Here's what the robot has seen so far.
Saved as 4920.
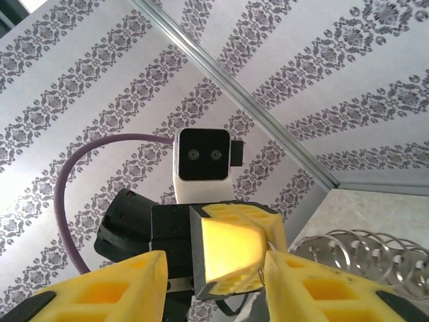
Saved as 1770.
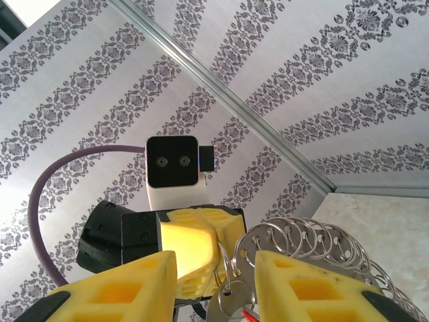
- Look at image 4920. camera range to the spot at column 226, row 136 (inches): 8
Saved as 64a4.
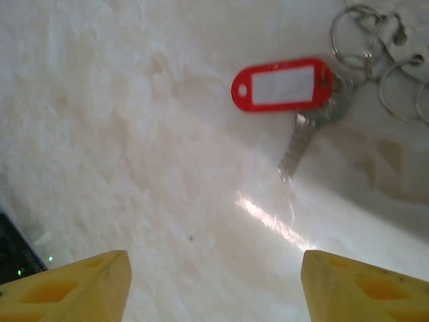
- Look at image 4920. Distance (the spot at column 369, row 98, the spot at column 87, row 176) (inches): 27
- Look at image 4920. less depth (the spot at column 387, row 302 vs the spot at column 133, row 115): spot at column 387, row 302
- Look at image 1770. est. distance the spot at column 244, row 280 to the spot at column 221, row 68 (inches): 26
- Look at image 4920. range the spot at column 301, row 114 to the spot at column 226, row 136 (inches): 20
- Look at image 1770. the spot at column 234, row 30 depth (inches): 22
